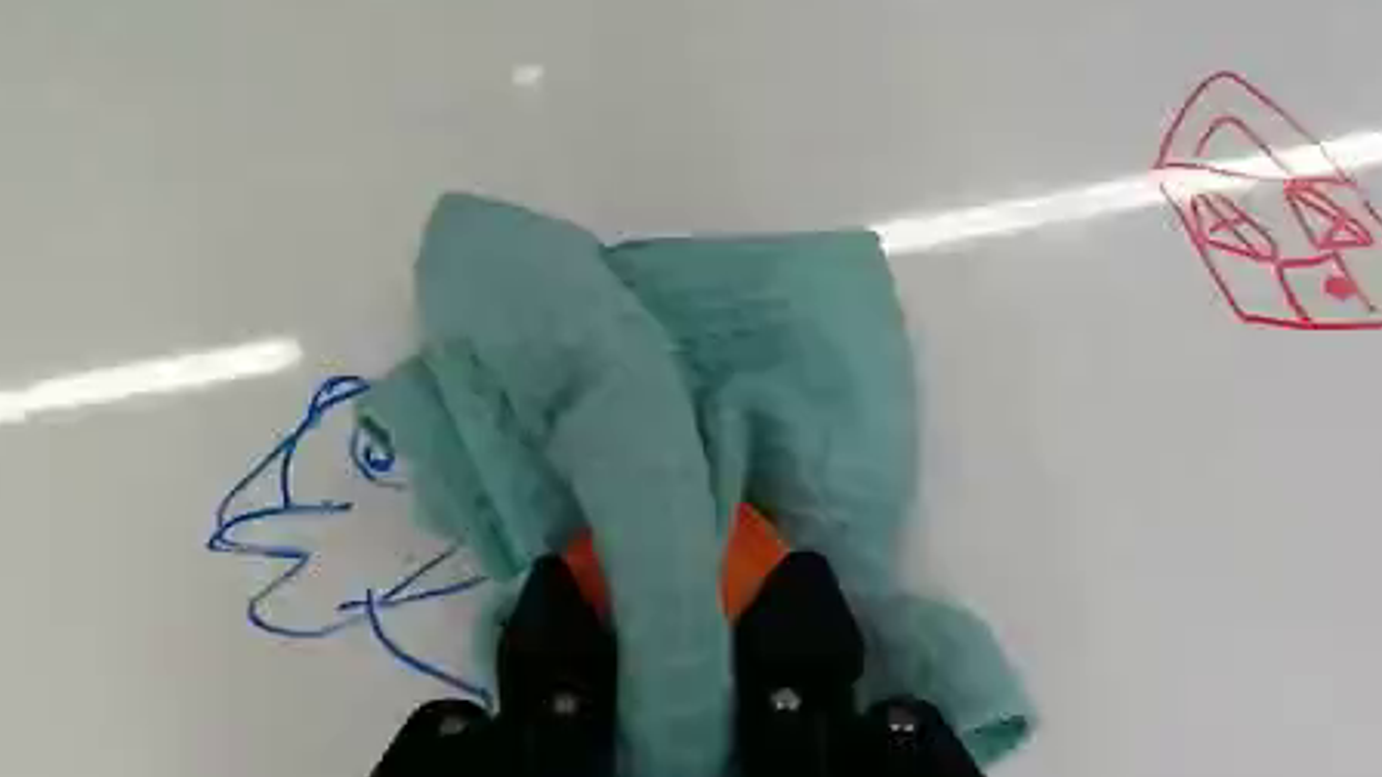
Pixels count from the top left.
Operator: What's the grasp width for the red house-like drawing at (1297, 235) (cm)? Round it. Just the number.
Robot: 9
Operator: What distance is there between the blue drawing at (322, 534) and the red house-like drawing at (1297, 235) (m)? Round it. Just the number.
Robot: 0.32
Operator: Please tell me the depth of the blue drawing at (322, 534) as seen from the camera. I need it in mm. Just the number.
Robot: 216
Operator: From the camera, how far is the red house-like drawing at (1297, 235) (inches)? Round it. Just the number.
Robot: 9
